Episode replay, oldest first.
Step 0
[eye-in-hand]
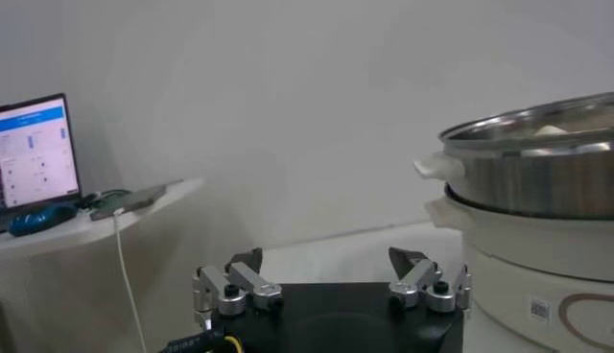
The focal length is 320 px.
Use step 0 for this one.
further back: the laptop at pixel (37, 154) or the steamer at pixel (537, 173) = laptop
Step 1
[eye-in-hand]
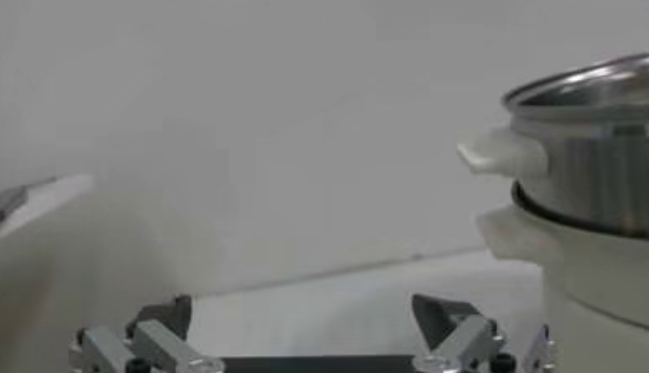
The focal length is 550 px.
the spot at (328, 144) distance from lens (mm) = 721
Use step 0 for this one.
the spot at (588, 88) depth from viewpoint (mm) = 622
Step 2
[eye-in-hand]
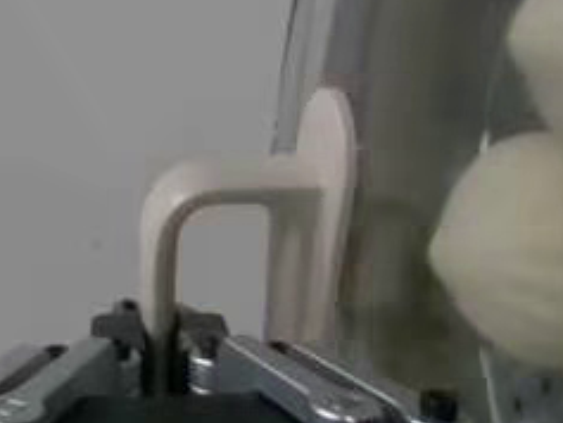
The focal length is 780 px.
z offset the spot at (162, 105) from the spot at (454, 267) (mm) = 231
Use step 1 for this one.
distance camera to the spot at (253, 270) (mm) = 765
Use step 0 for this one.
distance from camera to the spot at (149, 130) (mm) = 763
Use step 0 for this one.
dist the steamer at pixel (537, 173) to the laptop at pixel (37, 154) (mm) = 913
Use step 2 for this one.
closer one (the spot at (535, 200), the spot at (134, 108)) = spot at (535, 200)
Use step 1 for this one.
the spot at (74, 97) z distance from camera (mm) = 720
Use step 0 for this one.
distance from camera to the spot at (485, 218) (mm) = 318
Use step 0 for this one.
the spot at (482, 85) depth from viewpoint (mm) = 648
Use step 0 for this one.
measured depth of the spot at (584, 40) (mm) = 606
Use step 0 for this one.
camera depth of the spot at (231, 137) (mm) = 739
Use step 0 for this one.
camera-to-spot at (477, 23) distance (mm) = 626
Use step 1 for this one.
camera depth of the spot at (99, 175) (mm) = 743
